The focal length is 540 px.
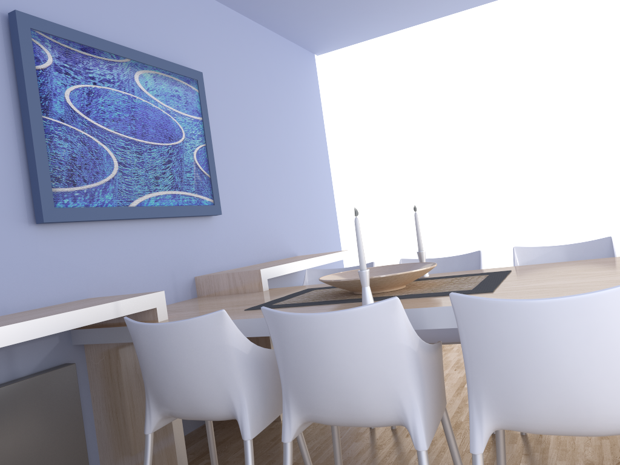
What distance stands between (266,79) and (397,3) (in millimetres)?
1185

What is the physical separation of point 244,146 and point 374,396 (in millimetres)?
2651

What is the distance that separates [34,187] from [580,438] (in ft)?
8.23

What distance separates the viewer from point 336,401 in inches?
60.4

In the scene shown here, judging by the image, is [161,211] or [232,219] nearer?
[161,211]

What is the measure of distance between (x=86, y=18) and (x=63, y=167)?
84cm

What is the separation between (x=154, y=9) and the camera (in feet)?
10.3

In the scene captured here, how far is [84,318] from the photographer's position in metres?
1.90

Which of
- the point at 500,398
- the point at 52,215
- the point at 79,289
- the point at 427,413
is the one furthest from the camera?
the point at 79,289

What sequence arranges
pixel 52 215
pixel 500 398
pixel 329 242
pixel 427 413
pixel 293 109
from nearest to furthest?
pixel 500 398
pixel 427 413
pixel 52 215
pixel 293 109
pixel 329 242

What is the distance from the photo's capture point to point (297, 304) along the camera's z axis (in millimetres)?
2128

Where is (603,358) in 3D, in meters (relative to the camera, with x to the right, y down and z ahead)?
(0.66, 0.28, 1.21)

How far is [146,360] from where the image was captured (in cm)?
183

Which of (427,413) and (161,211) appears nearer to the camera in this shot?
(427,413)

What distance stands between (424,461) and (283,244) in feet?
9.13

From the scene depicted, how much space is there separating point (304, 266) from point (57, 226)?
152 cm

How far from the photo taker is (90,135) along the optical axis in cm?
252

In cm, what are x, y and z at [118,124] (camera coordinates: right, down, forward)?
(-96, -54, 269)

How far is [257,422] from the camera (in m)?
1.76

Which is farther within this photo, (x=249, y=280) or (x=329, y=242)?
(x=329, y=242)

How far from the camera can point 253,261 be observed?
3.75 m

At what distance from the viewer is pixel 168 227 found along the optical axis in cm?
302

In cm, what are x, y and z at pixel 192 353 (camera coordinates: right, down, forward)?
(-38, 39, 173)
